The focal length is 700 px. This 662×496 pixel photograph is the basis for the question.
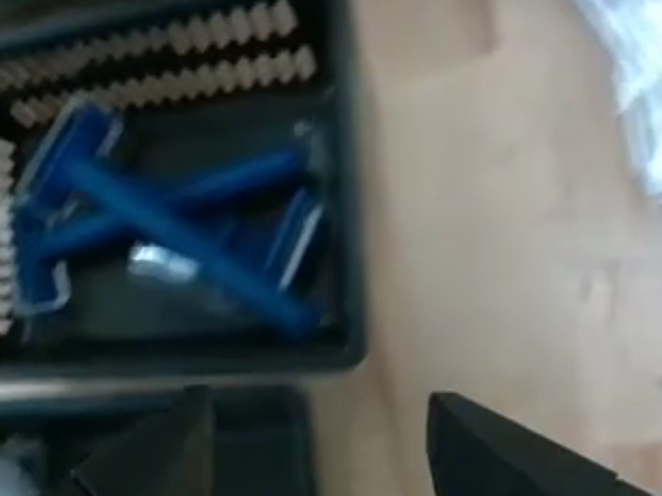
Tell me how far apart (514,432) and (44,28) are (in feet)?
0.627

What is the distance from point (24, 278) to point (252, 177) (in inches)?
3.69

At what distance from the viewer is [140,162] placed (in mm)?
254

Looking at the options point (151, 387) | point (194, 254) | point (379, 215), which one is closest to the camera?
point (151, 387)

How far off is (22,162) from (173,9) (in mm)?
98

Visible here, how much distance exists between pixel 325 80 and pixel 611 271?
0.109 metres

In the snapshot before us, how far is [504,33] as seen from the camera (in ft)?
0.776

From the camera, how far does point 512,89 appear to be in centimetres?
23.3

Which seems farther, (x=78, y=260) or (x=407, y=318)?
(x=78, y=260)

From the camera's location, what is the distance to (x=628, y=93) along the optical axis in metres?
0.215

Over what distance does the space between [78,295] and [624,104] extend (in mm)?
191

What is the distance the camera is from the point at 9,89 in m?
0.237

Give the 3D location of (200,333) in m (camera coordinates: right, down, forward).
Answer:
(-0.046, 0.030, 0.237)

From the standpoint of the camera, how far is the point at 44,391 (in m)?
0.199

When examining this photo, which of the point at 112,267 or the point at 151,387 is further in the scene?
the point at 112,267

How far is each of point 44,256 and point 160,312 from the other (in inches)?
1.83

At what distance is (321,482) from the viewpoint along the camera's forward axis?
0.223m

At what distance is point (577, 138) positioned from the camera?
0.226 meters

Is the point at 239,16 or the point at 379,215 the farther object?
the point at 379,215

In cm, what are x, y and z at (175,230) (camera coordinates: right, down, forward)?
(-4.9, -0.5, 21.6)

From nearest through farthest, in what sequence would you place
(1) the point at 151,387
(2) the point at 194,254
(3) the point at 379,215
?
(1) the point at 151,387
(2) the point at 194,254
(3) the point at 379,215

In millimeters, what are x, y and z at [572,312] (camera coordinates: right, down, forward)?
(72, 20, 217)

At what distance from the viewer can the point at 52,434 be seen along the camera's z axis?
21.2cm
